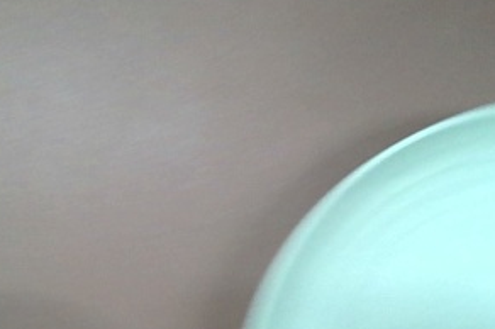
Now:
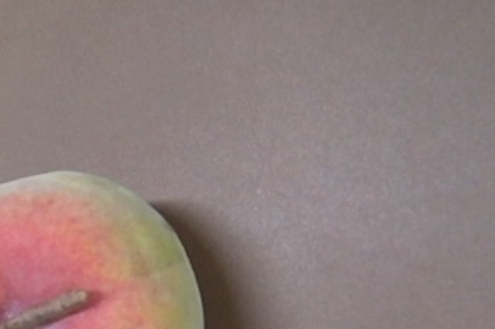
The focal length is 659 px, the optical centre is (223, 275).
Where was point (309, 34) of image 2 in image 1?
out of view
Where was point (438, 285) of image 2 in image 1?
out of view
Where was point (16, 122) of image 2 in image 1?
out of view
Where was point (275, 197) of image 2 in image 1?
out of view
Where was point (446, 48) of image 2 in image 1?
out of view
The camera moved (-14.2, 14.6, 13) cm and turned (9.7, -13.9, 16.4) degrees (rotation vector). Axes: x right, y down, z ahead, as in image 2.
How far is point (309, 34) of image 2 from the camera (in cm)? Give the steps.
In image 1: out of view, so can't triangulate
Depth ≈ 20.3 cm
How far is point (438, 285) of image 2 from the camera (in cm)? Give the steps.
In image 1: out of view, so can't triangulate
Depth ≈ 18.8 cm
